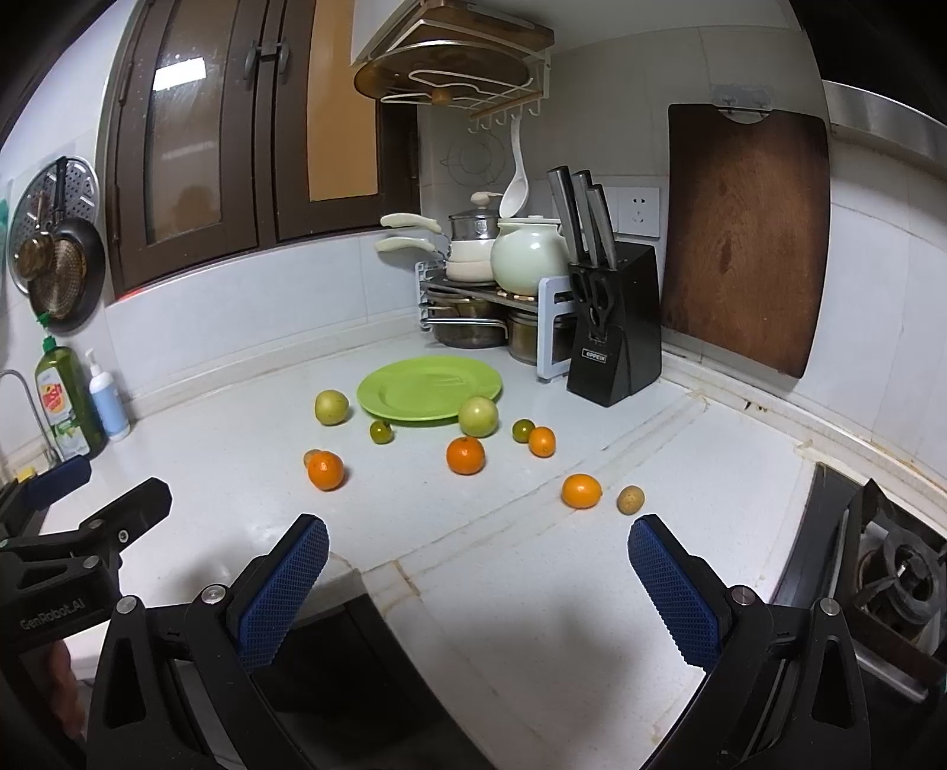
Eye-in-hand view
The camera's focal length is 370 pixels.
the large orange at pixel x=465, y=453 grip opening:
4 centimetres
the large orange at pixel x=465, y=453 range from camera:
37 centimetres
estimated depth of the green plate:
57 centimetres
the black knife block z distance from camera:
48 centimetres
